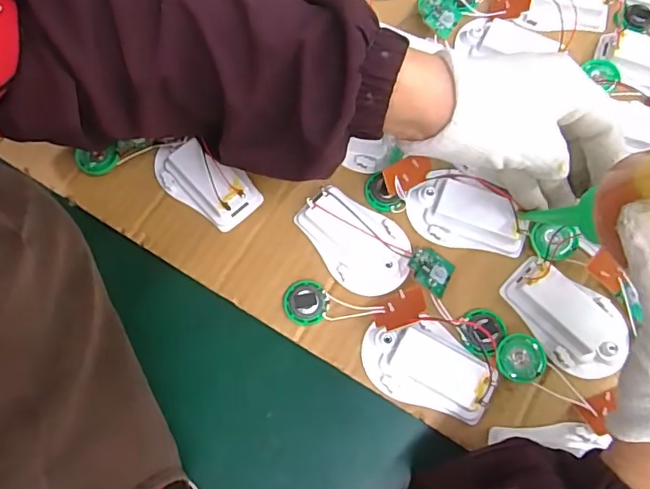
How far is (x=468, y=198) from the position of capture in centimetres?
32.4

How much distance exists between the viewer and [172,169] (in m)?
0.34

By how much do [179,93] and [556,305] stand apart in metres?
0.25

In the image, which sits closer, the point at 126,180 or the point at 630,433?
the point at 630,433

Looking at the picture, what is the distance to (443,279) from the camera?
0.31m

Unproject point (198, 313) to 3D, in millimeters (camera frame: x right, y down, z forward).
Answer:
(-81, 45, 324)

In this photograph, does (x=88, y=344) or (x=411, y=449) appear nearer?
(x=88, y=344)

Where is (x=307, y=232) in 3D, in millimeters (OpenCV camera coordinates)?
(-12, -8, 331)

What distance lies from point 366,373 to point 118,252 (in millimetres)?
182

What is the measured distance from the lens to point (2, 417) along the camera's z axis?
7.24 inches

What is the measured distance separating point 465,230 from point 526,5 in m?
0.18

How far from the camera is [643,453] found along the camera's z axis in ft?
0.64

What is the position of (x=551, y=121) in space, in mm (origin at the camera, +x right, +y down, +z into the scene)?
(115, -63, 257)

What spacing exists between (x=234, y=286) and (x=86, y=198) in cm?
12.1

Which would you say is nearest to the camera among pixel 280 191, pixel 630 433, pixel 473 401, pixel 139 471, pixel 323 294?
pixel 630 433

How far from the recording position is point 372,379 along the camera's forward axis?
30.7cm

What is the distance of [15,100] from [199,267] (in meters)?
0.14

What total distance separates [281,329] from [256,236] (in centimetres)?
6.4

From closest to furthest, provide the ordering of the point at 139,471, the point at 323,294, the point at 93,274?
the point at 139,471 → the point at 93,274 → the point at 323,294

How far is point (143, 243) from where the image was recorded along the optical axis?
1.100 feet

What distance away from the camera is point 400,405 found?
0.30 metres

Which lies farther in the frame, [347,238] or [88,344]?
[347,238]

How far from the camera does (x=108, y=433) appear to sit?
22.3cm
